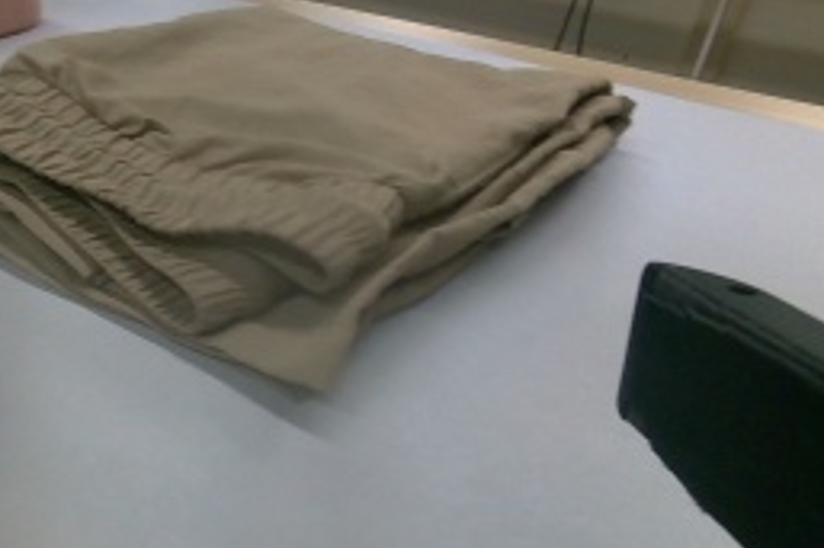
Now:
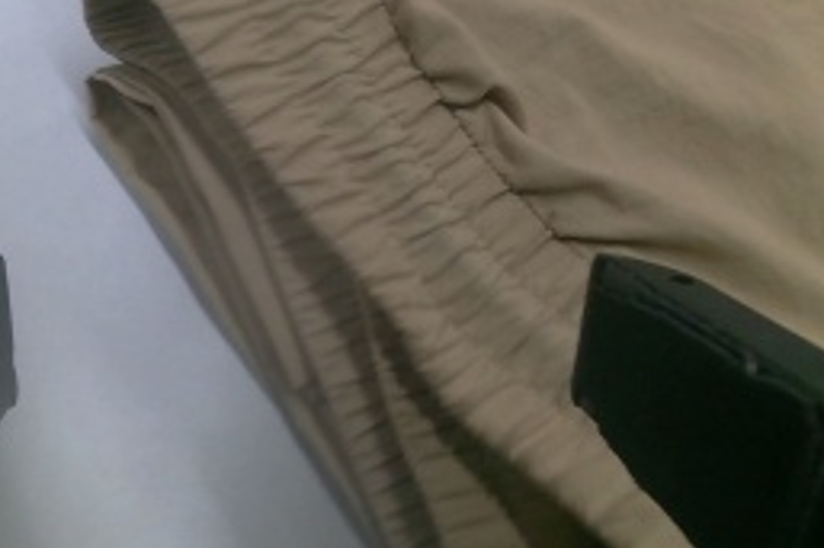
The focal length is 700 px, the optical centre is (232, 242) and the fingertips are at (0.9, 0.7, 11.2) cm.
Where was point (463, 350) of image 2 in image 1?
[164, 211]
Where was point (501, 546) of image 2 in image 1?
[211, 277]
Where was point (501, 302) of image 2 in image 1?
[182, 195]
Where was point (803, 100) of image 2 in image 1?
[321, 101]
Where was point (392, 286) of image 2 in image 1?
[114, 197]
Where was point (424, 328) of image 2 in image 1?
[138, 207]
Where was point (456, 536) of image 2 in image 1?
[184, 277]
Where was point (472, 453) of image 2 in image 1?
[183, 250]
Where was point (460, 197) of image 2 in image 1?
[147, 167]
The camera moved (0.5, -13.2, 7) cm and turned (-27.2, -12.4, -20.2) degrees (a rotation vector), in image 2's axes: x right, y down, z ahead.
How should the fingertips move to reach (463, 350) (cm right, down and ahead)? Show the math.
In image 1: (164, 211)
Lens distortion: small
Corrected for the turn = (164, 211) rotated by (27.2, 12.4, 20.2) degrees = (400, -150)
Parallax in y = -150 - 350 = -500 px
Pixels from centre = -150 - 242 = -392 px
Depth = (focal length * move down - pixels from centre * move ahead) / parallax = (700 * (-13.2) - (-392) * 7) / (-500) = (-9240 - (-2744)) / (-500) = -6496 / (-500) = 13.0 cm
Right of the camera = (x - centre x) * depth / focal length = (463 - 232) * 13.0 / 700 = 4.3 cm
Down from the camera = (y - centre y) * depth / focal length = (350 - 242) * 13.0 / 700 = 2.0 cm
Offset = (right, down, depth) - fingertips = (4.3, 2.0, 13.0) - (0.9, 0.7, 11.2) = (3.4, 1.3, 1.8) cm
Between the fingers? no
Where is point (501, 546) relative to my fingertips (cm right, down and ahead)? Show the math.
In image 1: (211, 277)
Lens distortion: small
Corrected for the turn = (211, 277) rotated by (27.2, 12.4, 20.2) degrees = (421, -52)
Parallax in y = -52 - 546 = -598 px
Pixels from centre = -52 - 242 = -294 px
Depth = (focal length * move down - pixels from centre * move ahead) / parallax = (700 * (-13.2) - (-294) * 7) / (-598) = (-9240 - (-2058)) / (-598) = -7182 / (-598) = 12.0 cm
Right of the camera = (x - centre x) * depth / focal length = (501 - 232) * 12.0 / 700 = 4.6 cm
Down from the camera = (y - centre y) * depth / focal length = (546 - 242) * 12.0 / 700 = 5.2 cm
Offset = (right, down, depth) - fingertips = (4.6, 5.2, 12.0) - (0.9, 0.7, 11.2) = (3.7, 4.5, 0.8) cm
Between the fingers? no
